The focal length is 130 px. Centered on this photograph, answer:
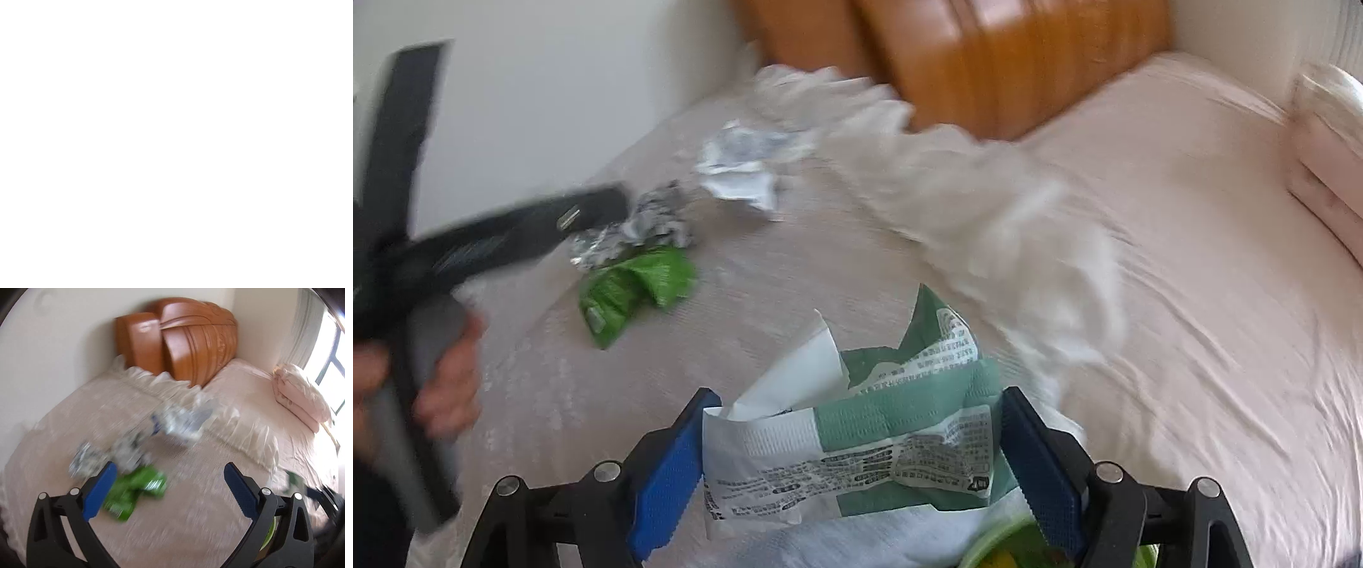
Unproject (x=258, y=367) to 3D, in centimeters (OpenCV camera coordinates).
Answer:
(112.2, -76.2, 126.5)

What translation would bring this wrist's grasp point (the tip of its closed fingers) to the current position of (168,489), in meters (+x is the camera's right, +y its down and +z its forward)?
(-0.003, 0.063, 0.066)

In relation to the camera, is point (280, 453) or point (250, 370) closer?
point (280, 453)

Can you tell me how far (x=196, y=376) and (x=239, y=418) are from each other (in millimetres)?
465

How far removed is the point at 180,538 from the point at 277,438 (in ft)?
2.828

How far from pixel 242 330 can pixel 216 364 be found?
870mm

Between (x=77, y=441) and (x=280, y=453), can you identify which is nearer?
(x=77, y=441)

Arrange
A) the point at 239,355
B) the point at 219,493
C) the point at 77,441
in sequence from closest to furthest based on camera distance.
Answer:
the point at 219,493, the point at 77,441, the point at 239,355

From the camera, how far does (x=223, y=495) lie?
19.0 cm

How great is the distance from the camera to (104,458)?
22.0 cm

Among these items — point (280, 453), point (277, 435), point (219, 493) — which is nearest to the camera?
point (219, 493)

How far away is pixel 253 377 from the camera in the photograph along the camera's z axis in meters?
1.059

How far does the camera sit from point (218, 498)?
18.8 centimetres

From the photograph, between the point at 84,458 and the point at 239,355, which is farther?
the point at 239,355

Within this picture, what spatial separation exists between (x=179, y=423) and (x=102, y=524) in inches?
8.21

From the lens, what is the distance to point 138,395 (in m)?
0.322

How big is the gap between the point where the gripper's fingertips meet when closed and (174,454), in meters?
0.105

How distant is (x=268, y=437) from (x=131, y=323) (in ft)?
1.560

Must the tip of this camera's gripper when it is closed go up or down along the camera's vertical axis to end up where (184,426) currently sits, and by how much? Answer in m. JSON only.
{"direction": "up", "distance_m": 0.037}

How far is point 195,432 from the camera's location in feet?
0.639

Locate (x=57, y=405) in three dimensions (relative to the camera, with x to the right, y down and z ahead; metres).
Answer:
(-0.368, -0.074, 0.312)

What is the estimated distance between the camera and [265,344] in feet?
3.320

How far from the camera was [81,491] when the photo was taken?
0.064 m

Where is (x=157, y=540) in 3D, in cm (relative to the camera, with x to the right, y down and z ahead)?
(-1.8, 16.8, 14.5)

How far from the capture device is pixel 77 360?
11.93 inches

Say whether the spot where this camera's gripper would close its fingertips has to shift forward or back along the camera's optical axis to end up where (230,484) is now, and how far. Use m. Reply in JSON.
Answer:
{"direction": "back", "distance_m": 0.037}

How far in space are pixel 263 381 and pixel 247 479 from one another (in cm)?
142.5
